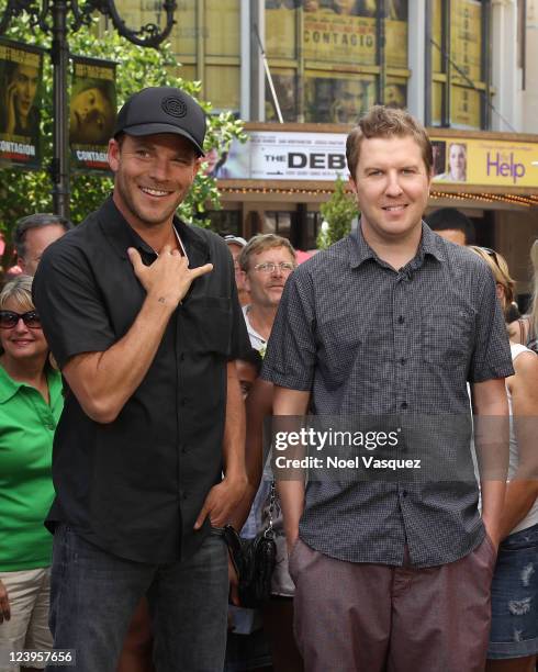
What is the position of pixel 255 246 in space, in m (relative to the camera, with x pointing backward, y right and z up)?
(-5.96, -0.07, 0.44)

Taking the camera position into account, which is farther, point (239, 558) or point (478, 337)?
point (239, 558)

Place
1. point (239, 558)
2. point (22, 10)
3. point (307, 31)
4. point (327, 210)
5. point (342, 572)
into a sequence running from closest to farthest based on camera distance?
1. point (342, 572)
2. point (239, 558)
3. point (22, 10)
4. point (327, 210)
5. point (307, 31)

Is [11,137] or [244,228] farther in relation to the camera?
[244,228]

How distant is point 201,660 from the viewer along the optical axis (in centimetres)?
354

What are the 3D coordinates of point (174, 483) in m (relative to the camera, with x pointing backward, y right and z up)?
(-3.42, -0.27, -0.42)

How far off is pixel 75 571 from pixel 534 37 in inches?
1242

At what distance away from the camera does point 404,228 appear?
11.4 ft

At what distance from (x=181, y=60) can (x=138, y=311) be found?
24.1m

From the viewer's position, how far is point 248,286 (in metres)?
5.92

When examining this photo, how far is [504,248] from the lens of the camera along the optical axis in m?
32.1

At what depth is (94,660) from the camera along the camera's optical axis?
10.9 ft

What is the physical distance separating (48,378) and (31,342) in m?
0.20

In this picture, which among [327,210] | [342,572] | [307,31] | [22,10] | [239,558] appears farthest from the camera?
[307,31]

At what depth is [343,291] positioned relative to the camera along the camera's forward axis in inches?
137

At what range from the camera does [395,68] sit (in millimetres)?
28672

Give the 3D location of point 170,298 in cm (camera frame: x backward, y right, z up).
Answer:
(-334, -27, 11)

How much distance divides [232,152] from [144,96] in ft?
65.2

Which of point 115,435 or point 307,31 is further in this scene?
point 307,31

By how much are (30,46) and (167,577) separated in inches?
308

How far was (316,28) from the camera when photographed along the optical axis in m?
27.8

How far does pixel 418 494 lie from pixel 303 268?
0.75 m

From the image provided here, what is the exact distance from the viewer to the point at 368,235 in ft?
11.7
